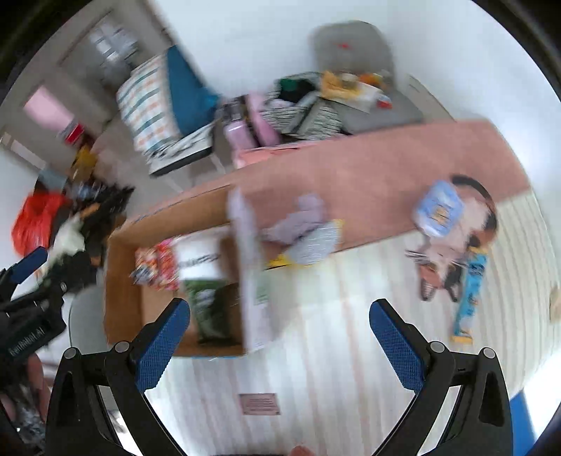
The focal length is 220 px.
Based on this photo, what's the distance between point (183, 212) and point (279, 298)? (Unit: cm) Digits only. 24.8
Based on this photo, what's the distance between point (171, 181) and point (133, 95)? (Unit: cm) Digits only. 87.1
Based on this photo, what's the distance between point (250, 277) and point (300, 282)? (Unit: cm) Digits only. 11.9
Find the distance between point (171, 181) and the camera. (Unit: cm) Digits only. 160.5
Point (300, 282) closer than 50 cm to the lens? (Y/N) Y.
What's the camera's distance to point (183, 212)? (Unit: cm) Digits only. 39.6
